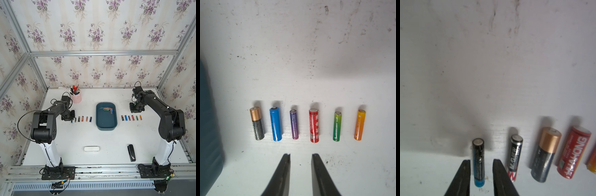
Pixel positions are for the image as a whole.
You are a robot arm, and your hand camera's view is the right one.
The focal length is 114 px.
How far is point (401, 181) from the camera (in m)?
0.10
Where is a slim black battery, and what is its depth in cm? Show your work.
Pixel: (478, 158)
Opposite edges: (478, 138), (479, 187)
Size in the image = √((479 - 478)² + (187 - 138)²) = 49 px
True size ≈ 4.4 cm
Distance from the camera = focal length · true size / size in the image = 114 · 4.4 / 49 = 10.2 cm
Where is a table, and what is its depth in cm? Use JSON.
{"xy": [409, 88], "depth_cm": 8.0}
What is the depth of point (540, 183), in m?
0.12
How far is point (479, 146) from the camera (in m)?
0.09
